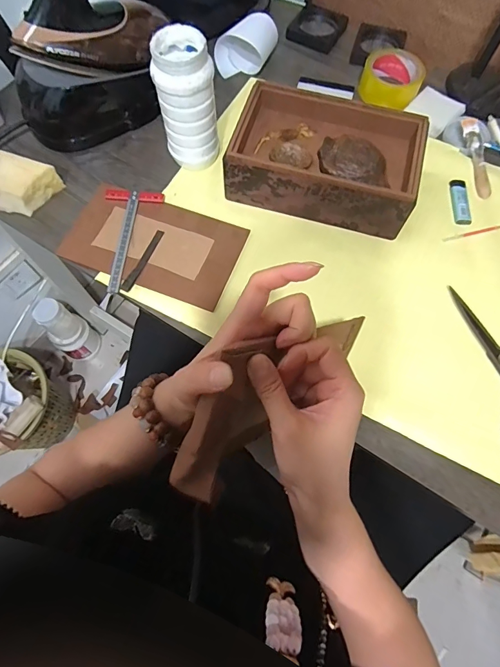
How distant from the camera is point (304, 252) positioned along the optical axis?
56.4 cm

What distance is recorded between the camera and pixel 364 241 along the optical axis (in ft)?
1.851

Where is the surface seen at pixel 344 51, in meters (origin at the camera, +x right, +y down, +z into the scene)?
(0.174, -0.518, 0.707)

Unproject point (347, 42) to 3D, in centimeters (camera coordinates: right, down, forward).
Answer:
(18.3, -54.5, 71.9)

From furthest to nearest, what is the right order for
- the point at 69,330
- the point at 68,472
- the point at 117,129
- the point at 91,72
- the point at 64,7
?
1. the point at 69,330
2. the point at 117,129
3. the point at 91,72
4. the point at 64,7
5. the point at 68,472

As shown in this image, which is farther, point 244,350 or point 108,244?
point 108,244

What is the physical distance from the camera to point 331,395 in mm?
279

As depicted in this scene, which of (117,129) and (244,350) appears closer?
(244,350)

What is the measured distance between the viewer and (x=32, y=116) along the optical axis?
583 mm

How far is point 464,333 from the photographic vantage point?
50.4 cm

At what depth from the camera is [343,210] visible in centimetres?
53.7

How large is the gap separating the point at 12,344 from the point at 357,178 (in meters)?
0.979

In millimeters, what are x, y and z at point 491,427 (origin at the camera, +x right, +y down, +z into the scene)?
(295, 115, 469)

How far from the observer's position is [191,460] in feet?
0.930

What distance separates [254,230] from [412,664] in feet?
1.669

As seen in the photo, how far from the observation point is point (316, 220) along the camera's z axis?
571mm

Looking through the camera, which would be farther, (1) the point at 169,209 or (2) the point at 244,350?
(1) the point at 169,209

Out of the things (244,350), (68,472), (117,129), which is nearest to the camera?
(244,350)

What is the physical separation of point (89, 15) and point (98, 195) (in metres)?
0.234

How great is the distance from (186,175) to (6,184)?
250 mm

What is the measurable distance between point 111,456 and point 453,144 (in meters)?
0.676

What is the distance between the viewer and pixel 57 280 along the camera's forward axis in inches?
40.00

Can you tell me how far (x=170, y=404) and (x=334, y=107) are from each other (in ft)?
1.589
